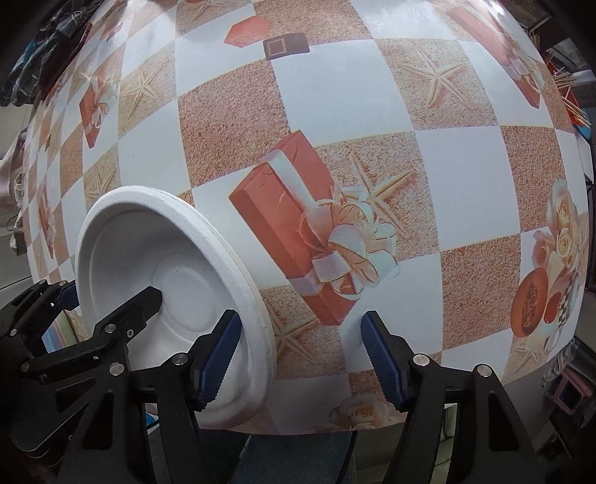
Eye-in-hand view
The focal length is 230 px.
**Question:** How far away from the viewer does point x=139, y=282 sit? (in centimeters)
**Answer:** 12.7

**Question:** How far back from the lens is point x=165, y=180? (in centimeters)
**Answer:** 12.3

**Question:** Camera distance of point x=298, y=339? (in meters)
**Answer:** 0.132

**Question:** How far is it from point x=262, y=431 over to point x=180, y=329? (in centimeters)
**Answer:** 11.6

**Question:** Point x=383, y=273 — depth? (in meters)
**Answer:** 0.117

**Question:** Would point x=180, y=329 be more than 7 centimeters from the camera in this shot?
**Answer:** Yes.

